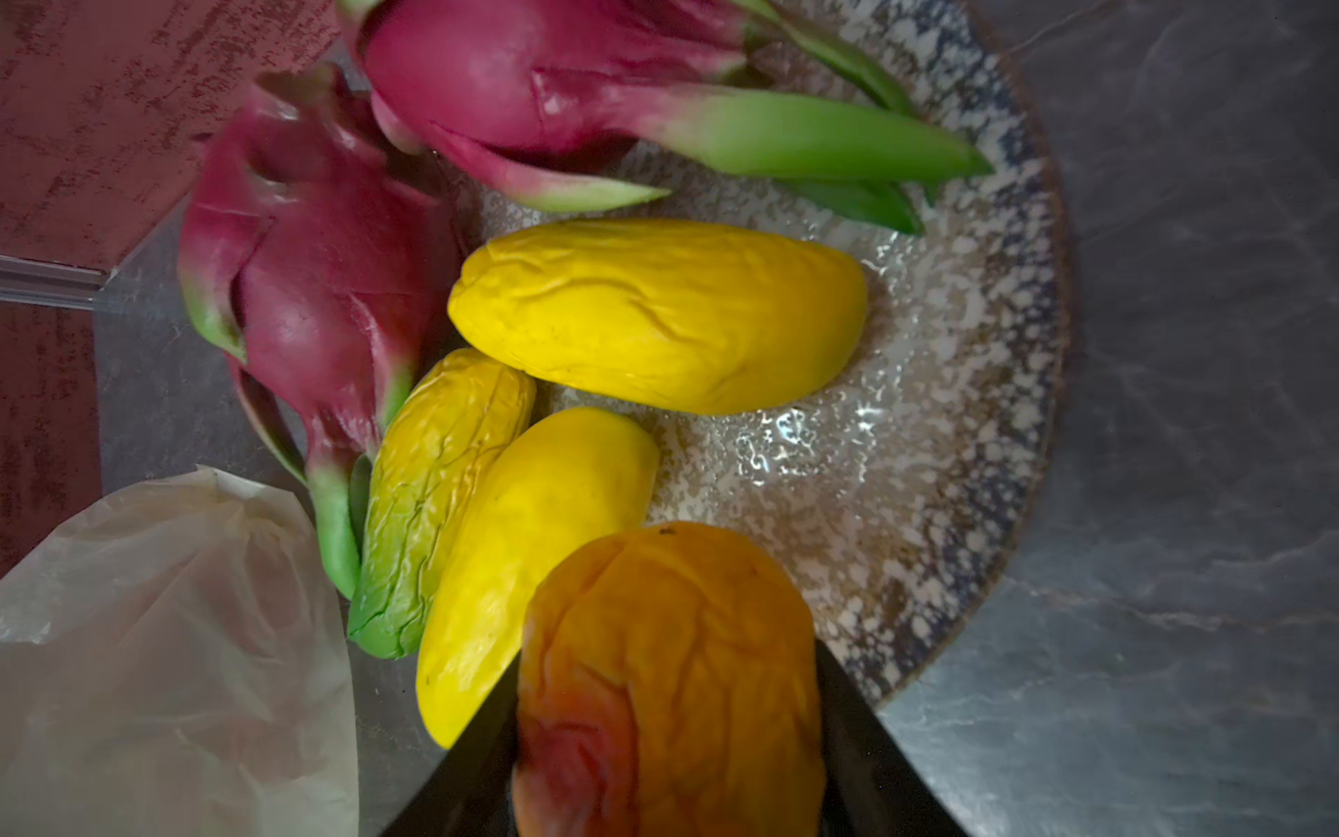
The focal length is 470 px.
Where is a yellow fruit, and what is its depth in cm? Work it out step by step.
Pixel: (565, 489)
Endpoints: (418, 668), (630, 420)
Span in pixels = √((630 − 418)² + (668 − 420)²) = 326 px
Actual span ≈ 9.7 cm
Depth = focal length × actual span / span in pixels = 470 × 9.7 / 326 = 14.0 cm
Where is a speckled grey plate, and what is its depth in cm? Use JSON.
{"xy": [881, 480], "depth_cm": 12.8}
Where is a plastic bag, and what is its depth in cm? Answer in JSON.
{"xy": [178, 687], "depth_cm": 21.0}
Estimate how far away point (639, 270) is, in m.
0.115
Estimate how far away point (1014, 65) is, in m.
0.122
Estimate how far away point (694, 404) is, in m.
0.125
